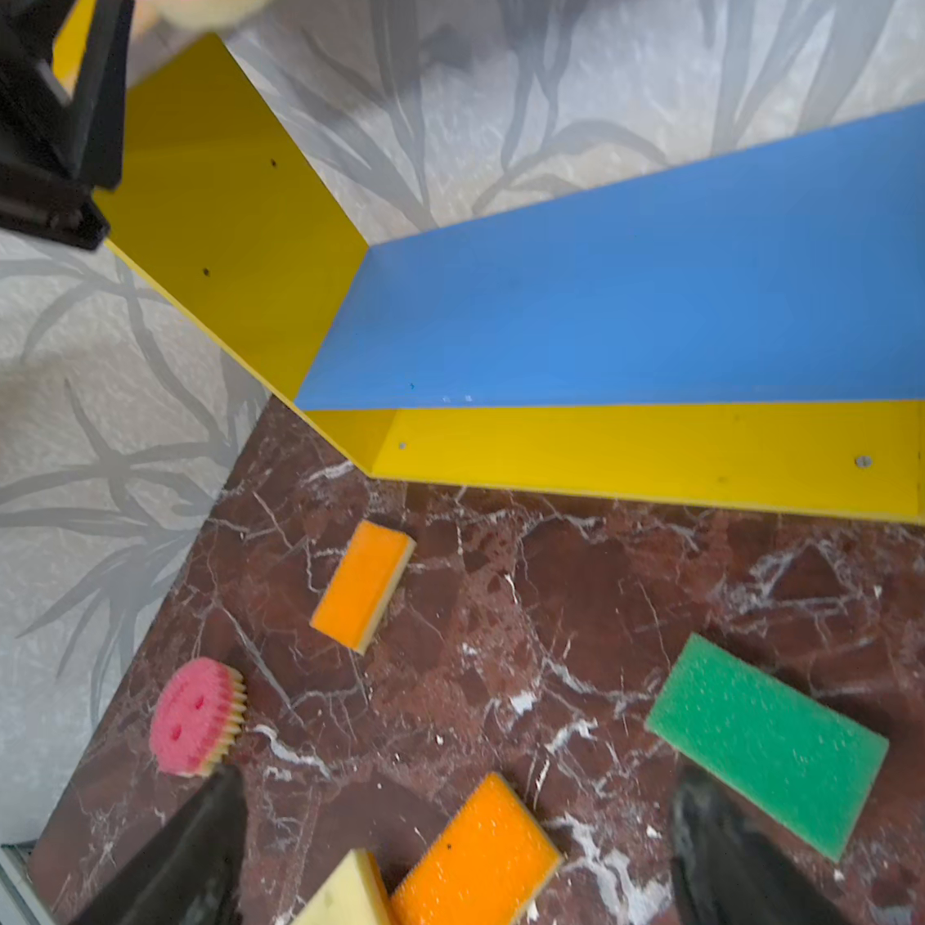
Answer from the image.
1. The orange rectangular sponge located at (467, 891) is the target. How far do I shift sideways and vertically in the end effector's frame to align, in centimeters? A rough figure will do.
Right by 1 cm, then down by 32 cm
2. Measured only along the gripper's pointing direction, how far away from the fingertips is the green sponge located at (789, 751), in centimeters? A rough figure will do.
16 cm
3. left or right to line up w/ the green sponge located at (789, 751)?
Right
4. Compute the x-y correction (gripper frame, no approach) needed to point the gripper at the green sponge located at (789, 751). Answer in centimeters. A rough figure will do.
Right by 20 cm, then down by 19 cm
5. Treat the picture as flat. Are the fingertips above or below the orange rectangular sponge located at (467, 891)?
Above
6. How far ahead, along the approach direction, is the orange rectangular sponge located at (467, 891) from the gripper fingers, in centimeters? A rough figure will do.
16 cm
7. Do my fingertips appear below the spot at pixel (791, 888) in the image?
No
